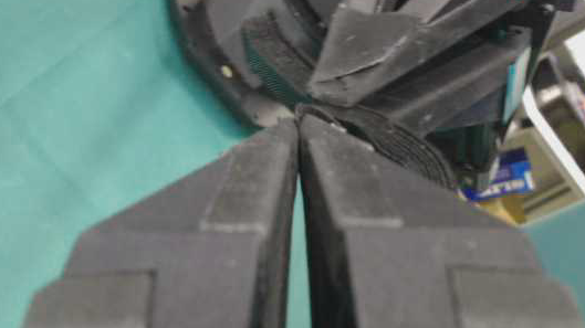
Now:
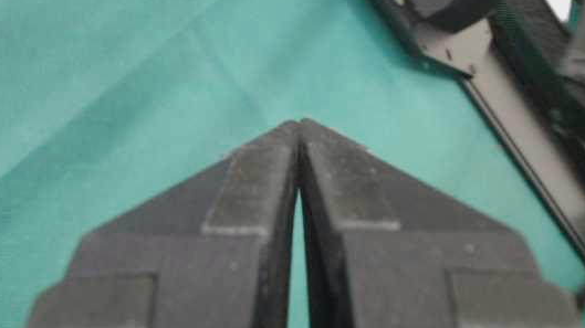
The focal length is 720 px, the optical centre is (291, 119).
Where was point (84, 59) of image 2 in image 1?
out of view
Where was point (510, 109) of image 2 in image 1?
hidden
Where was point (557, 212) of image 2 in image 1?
hidden
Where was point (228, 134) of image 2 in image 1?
[47, 216]
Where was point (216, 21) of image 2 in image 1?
[31, 102]
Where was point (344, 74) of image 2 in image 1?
[174, 148]
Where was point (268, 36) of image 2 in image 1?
[90, 115]
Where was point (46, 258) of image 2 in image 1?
out of view
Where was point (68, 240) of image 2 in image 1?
out of view
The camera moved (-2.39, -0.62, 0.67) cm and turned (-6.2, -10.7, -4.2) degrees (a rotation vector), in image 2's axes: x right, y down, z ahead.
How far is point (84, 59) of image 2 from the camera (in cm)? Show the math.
Same point in image 1: out of view, so can't triangulate
Estimated depth ≈ 34.6 cm
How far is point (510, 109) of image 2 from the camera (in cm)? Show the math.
Same point in image 1: hidden, so can't triangulate
Estimated depth ≈ 69.8 cm
